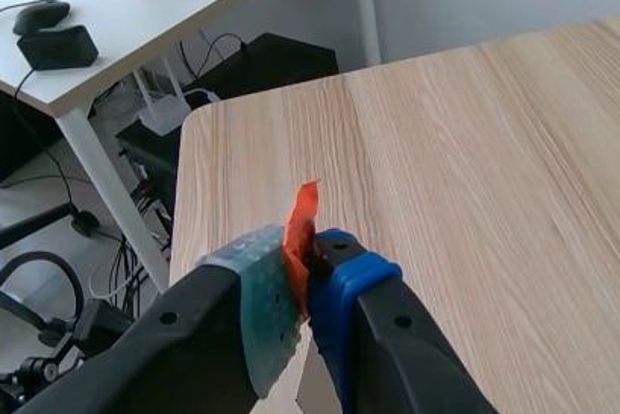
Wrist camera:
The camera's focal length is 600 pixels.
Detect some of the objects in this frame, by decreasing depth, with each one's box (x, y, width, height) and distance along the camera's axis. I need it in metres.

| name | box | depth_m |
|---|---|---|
| black plastic part | [71, 209, 29, 29] | 1.634 |
| black computer mouse | [14, 0, 56, 35] | 0.936 |
| black plastic part | [17, 26, 82, 45] | 0.825 |
| black plastic part | [71, 299, 62, 59] | 0.336 |

